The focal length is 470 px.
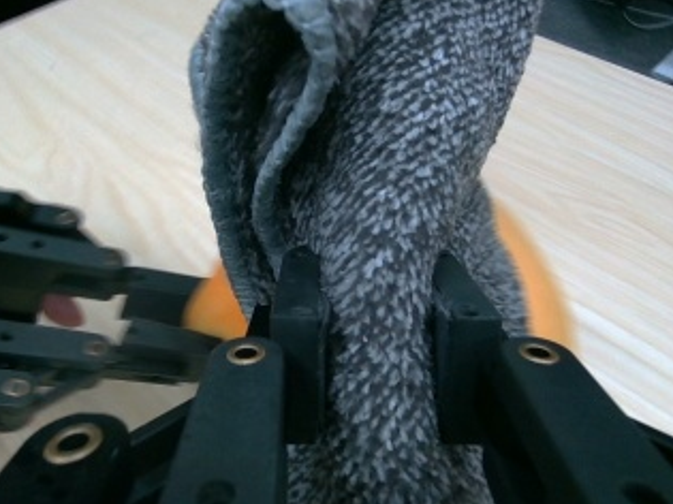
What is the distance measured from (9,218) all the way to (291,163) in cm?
12.4

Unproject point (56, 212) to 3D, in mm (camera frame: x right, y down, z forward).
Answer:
(-102, -14, 165)

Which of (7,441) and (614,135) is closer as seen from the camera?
(7,441)

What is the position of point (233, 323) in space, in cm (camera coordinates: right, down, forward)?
(-3.7, 2.6, 16.7)

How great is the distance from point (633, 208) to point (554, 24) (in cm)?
158.8

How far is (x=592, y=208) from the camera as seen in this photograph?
288 mm

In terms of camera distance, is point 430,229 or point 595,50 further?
point 595,50

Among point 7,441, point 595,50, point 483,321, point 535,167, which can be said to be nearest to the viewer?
point 483,321

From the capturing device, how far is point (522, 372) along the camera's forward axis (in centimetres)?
6.5

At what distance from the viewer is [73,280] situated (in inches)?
6.31

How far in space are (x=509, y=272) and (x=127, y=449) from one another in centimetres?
9.1

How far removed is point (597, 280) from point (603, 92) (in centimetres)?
18.0

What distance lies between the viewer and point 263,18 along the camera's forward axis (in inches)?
2.99

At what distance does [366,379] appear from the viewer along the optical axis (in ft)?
0.24

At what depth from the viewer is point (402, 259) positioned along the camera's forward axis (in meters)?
0.08

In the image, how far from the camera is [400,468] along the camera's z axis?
7.0 centimetres

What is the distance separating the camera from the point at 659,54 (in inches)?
58.32

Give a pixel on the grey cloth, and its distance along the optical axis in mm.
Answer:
(372,131), 79 mm
